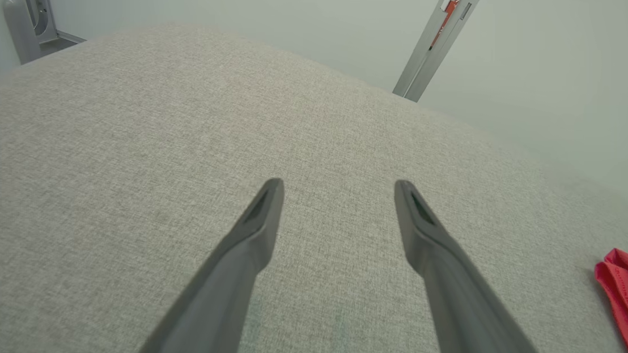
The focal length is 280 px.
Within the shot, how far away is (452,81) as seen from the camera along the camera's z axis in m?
0.668

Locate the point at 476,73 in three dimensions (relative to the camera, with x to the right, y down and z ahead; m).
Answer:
(0.396, -0.252, 0.641)

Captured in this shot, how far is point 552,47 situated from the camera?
0.567 meters

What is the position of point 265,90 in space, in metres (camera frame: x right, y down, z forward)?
(-0.051, -0.093, 0.298)

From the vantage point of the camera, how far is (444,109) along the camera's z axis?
28.19 inches

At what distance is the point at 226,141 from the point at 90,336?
0.474ft

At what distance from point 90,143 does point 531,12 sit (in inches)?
30.57

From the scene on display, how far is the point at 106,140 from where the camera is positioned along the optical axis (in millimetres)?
198

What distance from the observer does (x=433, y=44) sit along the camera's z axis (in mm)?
626

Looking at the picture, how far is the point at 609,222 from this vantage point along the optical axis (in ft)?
1.015

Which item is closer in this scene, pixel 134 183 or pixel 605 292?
pixel 134 183

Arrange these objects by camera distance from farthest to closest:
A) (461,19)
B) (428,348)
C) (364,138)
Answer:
(461,19) > (364,138) > (428,348)

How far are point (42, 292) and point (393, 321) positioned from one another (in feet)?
0.592

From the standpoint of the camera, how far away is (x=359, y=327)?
0.507 ft

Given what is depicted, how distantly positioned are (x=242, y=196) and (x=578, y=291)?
11.15 inches

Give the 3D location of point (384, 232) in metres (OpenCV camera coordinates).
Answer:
(0.052, 0.041, 0.202)

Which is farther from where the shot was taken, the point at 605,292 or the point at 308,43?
the point at 308,43

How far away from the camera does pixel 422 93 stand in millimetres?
705

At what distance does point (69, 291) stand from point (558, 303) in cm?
31.6

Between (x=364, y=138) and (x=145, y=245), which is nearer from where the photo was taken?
(x=145, y=245)

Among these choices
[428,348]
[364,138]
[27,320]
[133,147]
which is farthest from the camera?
[364,138]

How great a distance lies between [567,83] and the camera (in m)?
0.603

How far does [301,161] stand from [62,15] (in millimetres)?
1008
